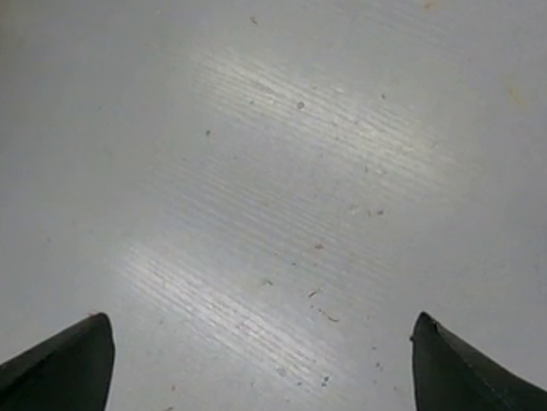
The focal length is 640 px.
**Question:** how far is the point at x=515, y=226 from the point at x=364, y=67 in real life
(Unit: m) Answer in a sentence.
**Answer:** The 3D distance between the point at x=364, y=67 and the point at x=515, y=226 comes to 0.126 meters.

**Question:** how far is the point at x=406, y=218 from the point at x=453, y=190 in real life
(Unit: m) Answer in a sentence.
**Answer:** The 3D distance between the point at x=453, y=190 and the point at x=406, y=218 comes to 0.030 meters.

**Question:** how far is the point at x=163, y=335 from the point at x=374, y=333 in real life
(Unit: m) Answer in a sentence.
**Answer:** The 3D distance between the point at x=374, y=333 and the point at x=163, y=335 comes to 0.140 meters.

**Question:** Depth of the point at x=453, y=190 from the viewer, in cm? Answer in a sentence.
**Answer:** The z-distance from the camera to the point at x=453, y=190 is 35.3 centimeters.

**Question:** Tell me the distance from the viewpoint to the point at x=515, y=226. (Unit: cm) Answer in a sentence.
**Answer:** From the lens, the point at x=515, y=226 is about 33.9 centimeters away.

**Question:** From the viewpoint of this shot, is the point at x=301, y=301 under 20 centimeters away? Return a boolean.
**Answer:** False

